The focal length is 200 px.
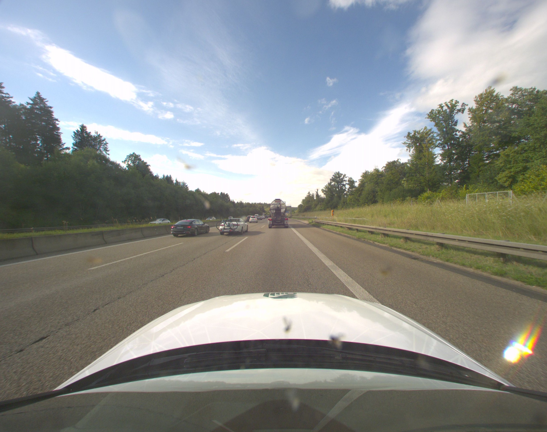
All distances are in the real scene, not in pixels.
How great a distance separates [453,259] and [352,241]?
217 inches

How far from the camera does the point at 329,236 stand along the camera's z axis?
13788mm

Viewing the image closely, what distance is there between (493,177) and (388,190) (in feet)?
76.8

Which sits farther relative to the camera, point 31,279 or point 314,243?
point 314,243

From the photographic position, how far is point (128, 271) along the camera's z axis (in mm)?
5856

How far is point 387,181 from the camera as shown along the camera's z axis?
6566 cm

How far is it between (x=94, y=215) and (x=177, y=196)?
1134 inches

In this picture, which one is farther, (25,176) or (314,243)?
(25,176)

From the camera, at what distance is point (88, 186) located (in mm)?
34193

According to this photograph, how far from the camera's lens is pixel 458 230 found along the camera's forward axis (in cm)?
1048

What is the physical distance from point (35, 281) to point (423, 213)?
19473 millimetres

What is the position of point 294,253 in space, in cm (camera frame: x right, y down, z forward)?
(69, 153, 821)

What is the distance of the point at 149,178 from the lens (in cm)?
5348

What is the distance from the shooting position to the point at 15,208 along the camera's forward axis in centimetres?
2891

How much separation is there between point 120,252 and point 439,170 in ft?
219

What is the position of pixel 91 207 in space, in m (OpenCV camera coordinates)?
(-32.64, -1.20, 35.87)

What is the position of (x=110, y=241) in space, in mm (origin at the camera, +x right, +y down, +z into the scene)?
(-10490, 1634, 12841)

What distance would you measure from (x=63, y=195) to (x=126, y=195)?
451 inches

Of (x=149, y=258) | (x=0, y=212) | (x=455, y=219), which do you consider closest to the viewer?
(x=149, y=258)

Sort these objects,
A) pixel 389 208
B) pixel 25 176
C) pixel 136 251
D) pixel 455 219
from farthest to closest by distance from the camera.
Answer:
1. pixel 25 176
2. pixel 389 208
3. pixel 455 219
4. pixel 136 251

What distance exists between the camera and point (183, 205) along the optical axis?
66528mm

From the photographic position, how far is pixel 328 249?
8852 mm

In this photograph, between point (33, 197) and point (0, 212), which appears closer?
point (0, 212)
